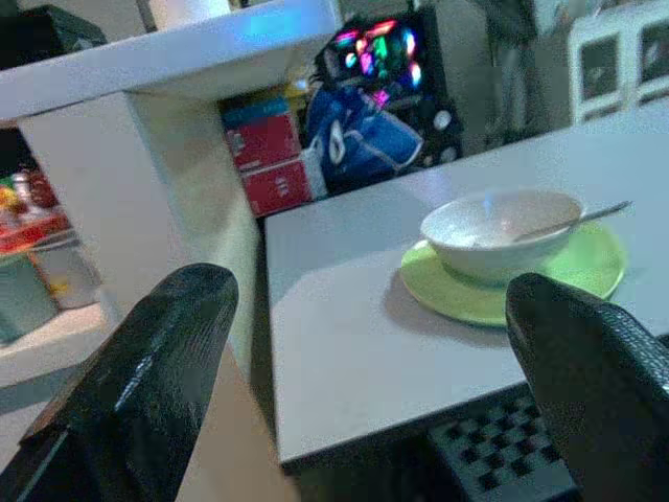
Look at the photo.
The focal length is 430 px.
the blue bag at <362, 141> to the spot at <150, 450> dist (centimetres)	94.8
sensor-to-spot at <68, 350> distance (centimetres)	39.8
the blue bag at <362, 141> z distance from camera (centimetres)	96.6
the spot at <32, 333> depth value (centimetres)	42.9
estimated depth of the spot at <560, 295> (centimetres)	8.2
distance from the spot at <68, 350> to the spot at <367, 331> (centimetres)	28.3
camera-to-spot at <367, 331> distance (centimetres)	40.7
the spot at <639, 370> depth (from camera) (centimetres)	6.2
